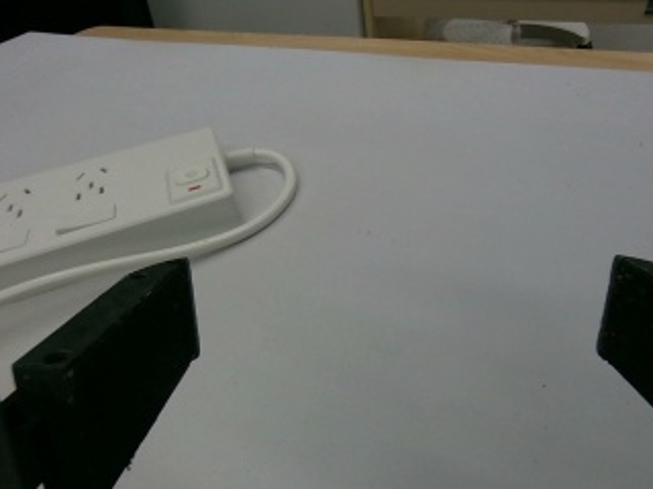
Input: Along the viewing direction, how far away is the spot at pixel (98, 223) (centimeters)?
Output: Approximately 23.7 cm.
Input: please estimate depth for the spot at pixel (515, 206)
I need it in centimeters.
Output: About 23.5 cm.
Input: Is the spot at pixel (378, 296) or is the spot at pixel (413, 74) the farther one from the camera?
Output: The spot at pixel (413, 74).
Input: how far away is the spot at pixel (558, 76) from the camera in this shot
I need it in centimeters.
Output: It's 33.7 cm away.
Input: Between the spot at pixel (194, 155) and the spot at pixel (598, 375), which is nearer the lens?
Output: Looks like the spot at pixel (598, 375).
